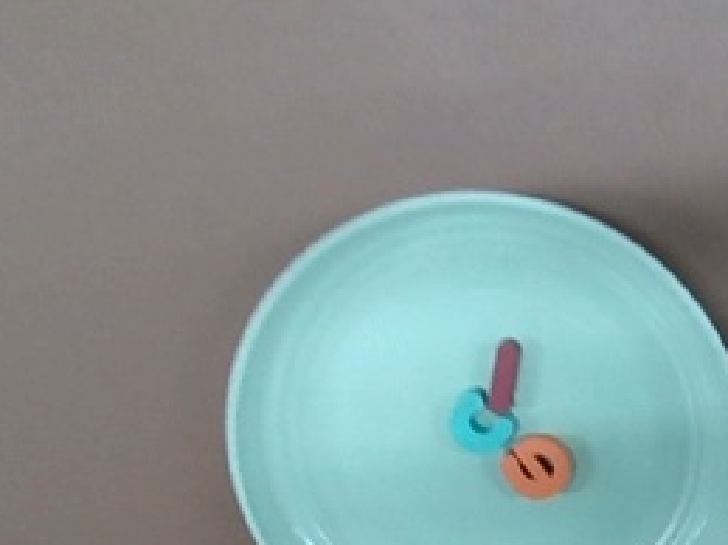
Report the depth value at point column 240, row 150. ~0.425m.
Report the depth value at point column 186, row 473. ~0.457m.
Report the depth value at point column 720, row 318. ~0.389m.
Report the depth value at point column 144, row 23. ~0.425m.
Report the depth value at point column 476, row 383. ~0.409m.
